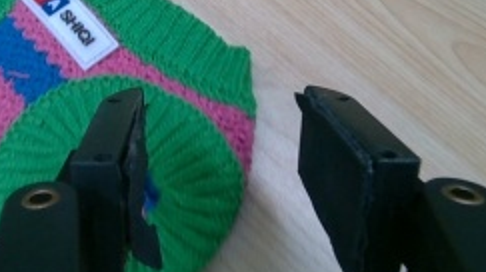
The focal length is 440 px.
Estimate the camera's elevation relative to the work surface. The camera is at 0.127 meters.
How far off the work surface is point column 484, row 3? Its height is 0.000 meters.
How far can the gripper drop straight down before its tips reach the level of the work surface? The drop is 0.024 meters.
